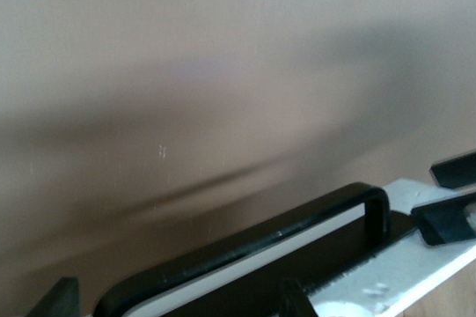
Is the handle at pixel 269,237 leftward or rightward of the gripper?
Right
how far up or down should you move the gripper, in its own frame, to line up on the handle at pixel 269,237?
Up 1.8 cm
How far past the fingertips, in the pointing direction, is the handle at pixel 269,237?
1.7 cm
